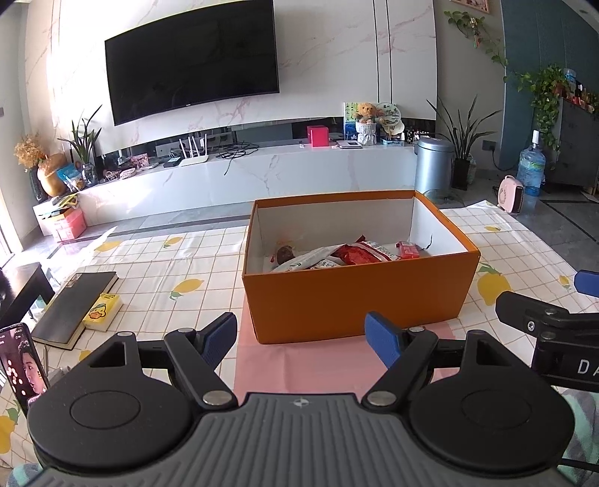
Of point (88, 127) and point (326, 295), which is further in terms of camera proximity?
point (88, 127)

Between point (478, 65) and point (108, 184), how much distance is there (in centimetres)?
292.8

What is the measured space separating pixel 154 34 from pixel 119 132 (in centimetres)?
77.6

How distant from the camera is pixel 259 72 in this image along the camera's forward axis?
4.754ft

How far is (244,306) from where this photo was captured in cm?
40.6

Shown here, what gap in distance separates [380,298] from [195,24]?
6.072ft

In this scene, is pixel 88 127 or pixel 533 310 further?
pixel 88 127

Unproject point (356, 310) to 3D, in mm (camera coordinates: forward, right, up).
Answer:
(320, 66, -71)

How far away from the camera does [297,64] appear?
1524mm

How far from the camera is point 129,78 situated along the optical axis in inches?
52.23

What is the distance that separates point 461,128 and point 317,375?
2.072 meters

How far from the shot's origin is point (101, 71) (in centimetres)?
128.8

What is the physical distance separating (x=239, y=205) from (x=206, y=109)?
2.340 feet

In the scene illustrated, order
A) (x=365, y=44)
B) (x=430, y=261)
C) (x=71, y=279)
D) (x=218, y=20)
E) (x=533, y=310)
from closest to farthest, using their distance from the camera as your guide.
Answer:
(x=533, y=310) → (x=430, y=261) → (x=71, y=279) → (x=218, y=20) → (x=365, y=44)

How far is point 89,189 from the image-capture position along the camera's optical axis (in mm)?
1556

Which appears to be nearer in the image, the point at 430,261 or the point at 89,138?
the point at 430,261

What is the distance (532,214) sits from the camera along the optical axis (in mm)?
1476

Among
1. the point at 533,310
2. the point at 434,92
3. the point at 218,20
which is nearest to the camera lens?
the point at 533,310

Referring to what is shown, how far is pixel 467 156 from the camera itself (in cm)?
175.1

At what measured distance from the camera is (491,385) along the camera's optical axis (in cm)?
5.5

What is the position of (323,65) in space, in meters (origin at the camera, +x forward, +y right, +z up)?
(1.535, 0.148, 1.210)

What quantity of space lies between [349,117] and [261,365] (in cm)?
179.4

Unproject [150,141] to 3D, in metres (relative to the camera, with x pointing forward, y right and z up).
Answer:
(1.703, -1.091, 0.787)
